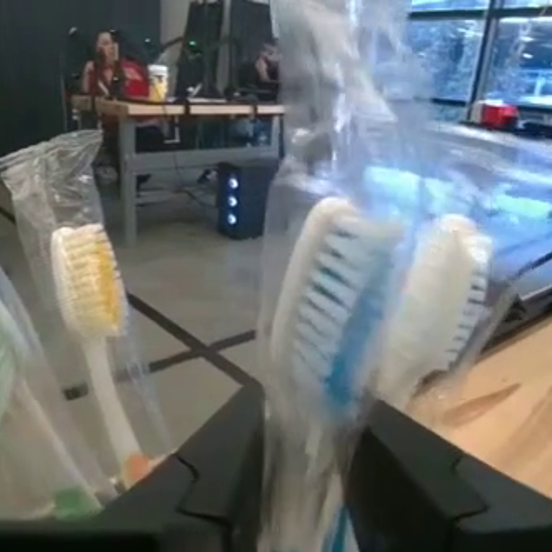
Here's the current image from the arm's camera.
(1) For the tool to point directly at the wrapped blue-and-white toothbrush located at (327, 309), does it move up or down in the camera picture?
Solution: up
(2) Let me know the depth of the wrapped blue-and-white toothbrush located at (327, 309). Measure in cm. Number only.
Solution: 8.9
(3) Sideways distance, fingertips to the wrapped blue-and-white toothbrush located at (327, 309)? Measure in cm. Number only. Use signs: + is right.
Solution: 0.2
